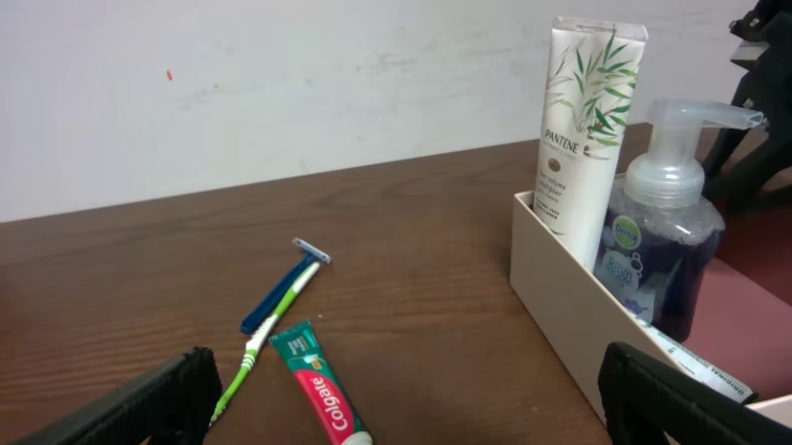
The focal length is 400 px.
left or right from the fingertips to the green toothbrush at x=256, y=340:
left
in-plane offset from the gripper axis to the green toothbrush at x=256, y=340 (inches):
4 to the left; 6 down
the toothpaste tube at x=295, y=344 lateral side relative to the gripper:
left
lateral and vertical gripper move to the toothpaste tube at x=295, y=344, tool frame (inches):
3 to the left; 6 down
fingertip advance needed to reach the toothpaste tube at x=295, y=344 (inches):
7
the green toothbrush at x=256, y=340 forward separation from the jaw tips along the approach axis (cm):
18
